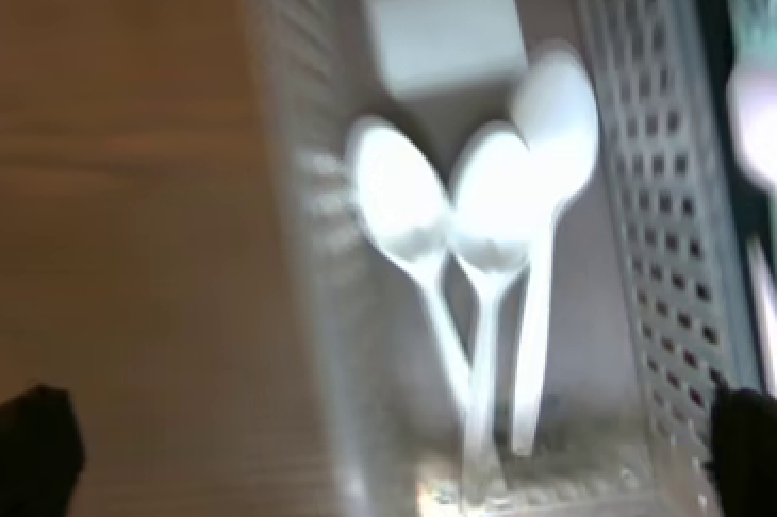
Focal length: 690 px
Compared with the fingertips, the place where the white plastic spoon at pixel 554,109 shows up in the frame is higher.
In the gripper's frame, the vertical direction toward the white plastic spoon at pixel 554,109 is down.
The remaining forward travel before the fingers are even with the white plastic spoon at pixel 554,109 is 198 mm.
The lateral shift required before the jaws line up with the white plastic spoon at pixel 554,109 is 69 mm to the right.
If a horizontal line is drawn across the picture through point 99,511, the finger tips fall above it.
